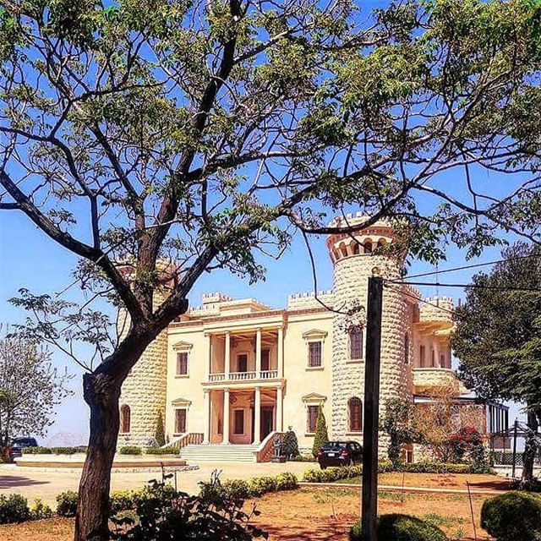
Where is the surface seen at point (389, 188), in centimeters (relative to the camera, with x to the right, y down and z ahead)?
(172, -118, 1092)

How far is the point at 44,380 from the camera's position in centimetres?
3894

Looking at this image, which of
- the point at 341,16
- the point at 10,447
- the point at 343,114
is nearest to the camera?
the point at 343,114

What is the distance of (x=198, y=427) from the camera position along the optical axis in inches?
1641

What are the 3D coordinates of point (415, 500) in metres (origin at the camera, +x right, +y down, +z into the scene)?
(3.36, 5.33, 17.44)

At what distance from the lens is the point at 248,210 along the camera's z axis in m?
9.13

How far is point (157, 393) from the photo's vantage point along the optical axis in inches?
1689

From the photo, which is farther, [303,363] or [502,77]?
[303,363]

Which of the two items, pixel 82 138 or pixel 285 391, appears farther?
pixel 285 391

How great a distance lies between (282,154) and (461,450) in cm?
2379

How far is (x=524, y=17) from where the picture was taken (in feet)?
26.6

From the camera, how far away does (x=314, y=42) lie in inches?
401

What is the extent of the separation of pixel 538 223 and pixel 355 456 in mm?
20851

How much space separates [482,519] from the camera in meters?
11.3

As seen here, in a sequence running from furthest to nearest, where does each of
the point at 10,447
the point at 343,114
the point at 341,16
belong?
1. the point at 10,447
2. the point at 341,16
3. the point at 343,114

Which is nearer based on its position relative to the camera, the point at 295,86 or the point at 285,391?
the point at 295,86

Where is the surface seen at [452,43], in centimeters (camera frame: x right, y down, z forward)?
(216, -270, 895)

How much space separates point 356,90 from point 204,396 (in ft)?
115

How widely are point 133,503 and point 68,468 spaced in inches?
636

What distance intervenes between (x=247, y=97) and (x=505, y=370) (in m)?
13.8

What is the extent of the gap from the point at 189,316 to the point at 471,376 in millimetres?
21622

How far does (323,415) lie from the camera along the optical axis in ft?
119

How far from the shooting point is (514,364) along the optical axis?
2166 centimetres
